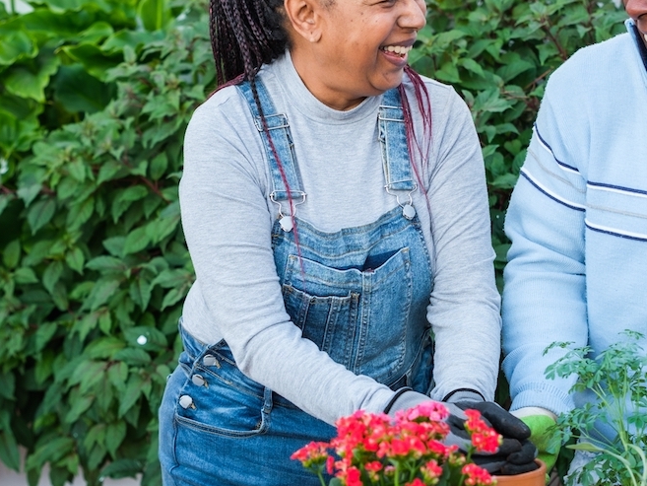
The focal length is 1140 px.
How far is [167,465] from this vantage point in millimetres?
2089

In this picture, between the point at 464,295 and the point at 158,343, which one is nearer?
the point at 464,295

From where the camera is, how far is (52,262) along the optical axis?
346cm

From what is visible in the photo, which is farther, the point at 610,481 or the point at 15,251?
the point at 15,251

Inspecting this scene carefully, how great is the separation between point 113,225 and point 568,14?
1.45 meters

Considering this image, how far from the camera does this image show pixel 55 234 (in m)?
3.51

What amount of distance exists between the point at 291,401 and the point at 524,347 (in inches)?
16.8

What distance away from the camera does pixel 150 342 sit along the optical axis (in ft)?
10.5

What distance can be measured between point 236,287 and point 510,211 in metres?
0.65

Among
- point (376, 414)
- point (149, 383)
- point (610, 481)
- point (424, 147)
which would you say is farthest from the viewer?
point (149, 383)

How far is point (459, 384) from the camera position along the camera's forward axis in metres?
1.82

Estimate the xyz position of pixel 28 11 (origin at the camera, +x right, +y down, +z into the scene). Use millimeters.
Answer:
(-1094, -857, 4276)

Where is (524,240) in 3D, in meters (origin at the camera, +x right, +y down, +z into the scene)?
(0.37, -0.01, 2.11)

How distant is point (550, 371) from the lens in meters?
1.71

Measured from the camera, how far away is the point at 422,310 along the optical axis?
201 centimetres

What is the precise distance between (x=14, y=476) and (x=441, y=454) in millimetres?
2869

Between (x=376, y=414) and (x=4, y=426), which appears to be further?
(x=4, y=426)

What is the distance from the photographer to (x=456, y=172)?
1.96 meters

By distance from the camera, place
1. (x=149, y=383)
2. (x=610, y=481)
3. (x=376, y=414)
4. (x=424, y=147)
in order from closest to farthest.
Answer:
(x=376, y=414) < (x=610, y=481) < (x=424, y=147) < (x=149, y=383)

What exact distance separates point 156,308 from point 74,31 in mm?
1121

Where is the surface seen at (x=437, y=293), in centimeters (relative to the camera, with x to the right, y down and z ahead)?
(20, 9, 199)

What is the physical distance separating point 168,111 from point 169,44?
270mm

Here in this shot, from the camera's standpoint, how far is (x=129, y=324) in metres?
3.24
